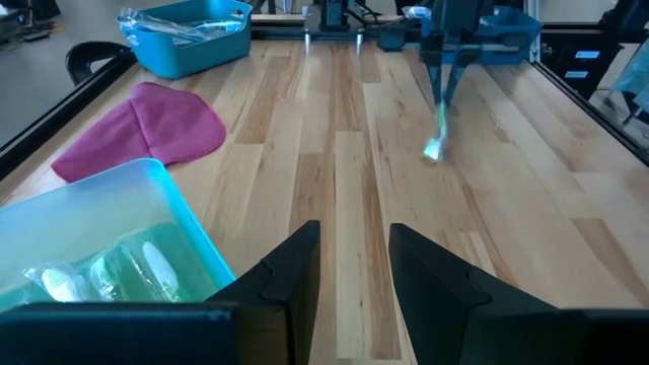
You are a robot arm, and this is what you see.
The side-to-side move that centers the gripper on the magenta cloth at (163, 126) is 9 inches to the left.
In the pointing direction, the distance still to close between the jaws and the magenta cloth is 13 inches.
